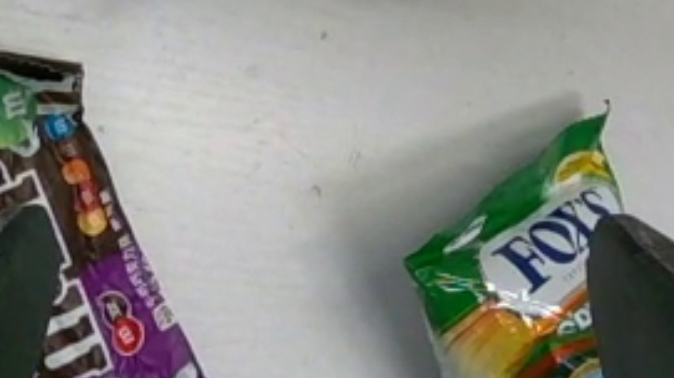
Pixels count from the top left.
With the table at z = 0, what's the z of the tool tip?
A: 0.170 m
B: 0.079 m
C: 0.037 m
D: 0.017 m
A
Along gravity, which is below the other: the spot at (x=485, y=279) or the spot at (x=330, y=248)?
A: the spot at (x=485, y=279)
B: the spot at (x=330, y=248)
B
